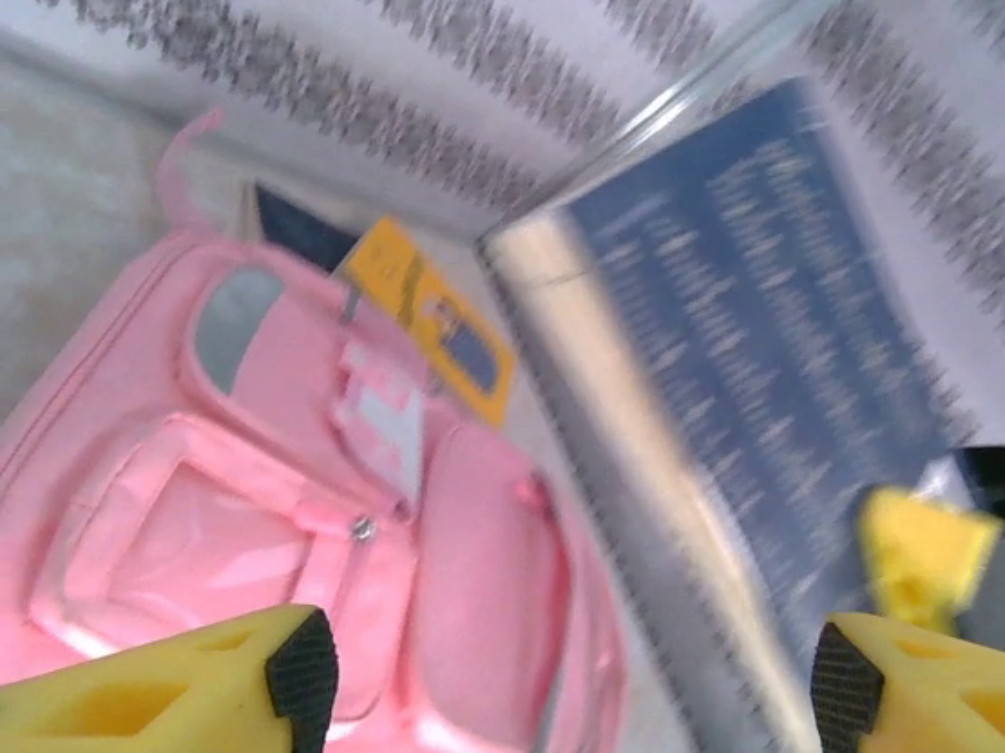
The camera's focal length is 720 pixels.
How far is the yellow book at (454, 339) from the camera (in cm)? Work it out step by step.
Actual span ≈ 21.0 cm
Opposite edges: (361, 239), (507, 396)
Apparent span = √((507 - 361)² + (396 - 239)²) = 214 px
Depth = focal length · actual span / apparent span = 720 · 21.0 / 214 = 70.7 cm
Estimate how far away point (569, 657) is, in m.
0.454
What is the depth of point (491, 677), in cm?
40.2
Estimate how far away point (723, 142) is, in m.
0.206
